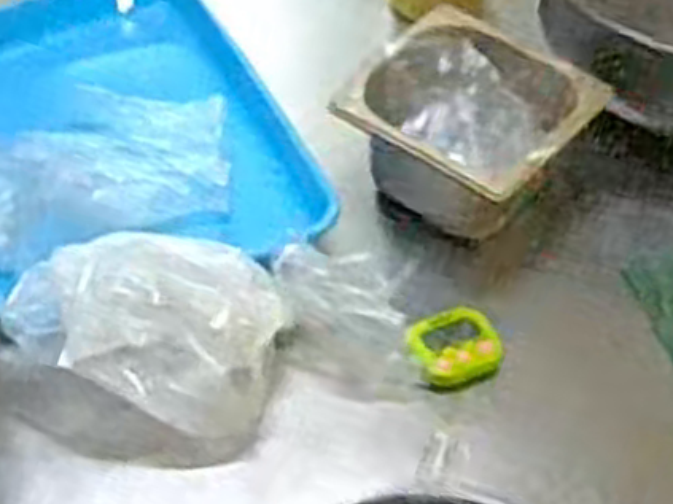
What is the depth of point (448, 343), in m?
0.888
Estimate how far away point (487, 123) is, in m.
0.901
